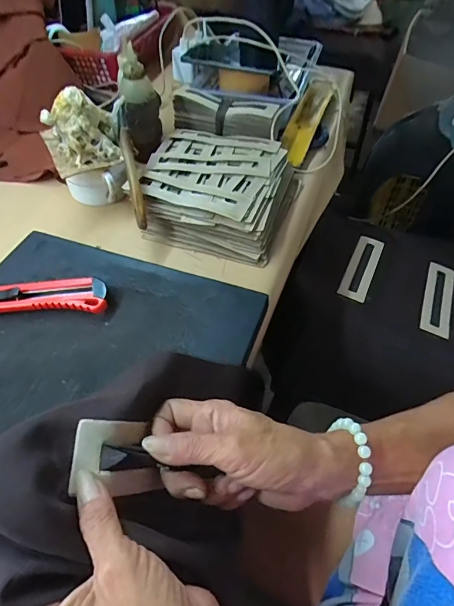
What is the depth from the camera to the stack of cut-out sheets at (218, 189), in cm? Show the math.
Edge pixels: (141, 187), (296, 187)
True size across the line of sight ≈ 20.4 cm
Size in the image = 296 − 141 = 155 px
Focal length ≈ 410 px
Distance from the camera = focal length × true size ÷ size in the image = 410 × 20.4 ÷ 155 = 54.0 cm
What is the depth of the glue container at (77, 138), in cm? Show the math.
Edge pixels: (63, 88), (116, 202)
True size across the line of sight ≈ 15.6 cm
Size in the image = √((116 − 63)² + (202 − 88)²) = 126 px
Distance from the camera = focal length × true size ÷ size in the image = 410 × 15.6 ÷ 126 = 50.8 cm
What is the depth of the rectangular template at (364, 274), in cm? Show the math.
Edge pixels: (371, 237), (349, 299)
True size across the line of sight ≈ 10.8 cm
Size in the image = √((371 − 349)² + (299 − 237)²) = 66 px
Distance from the camera = focal length × true size ÷ size in the image = 410 × 10.8 ÷ 66 = 67.1 cm
